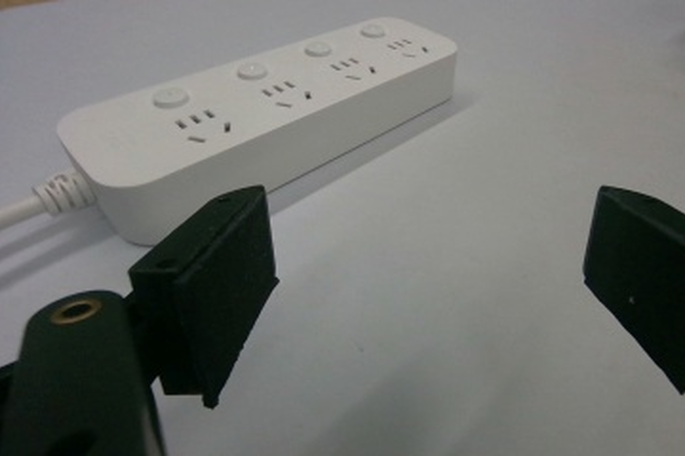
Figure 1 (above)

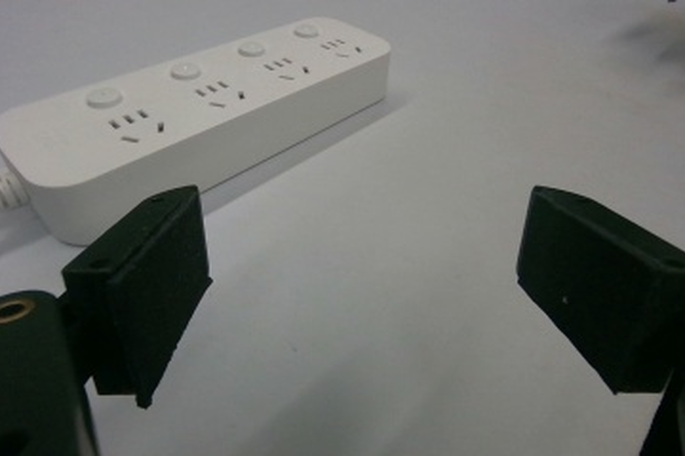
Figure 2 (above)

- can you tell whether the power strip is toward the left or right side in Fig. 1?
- Left
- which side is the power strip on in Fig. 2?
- Left
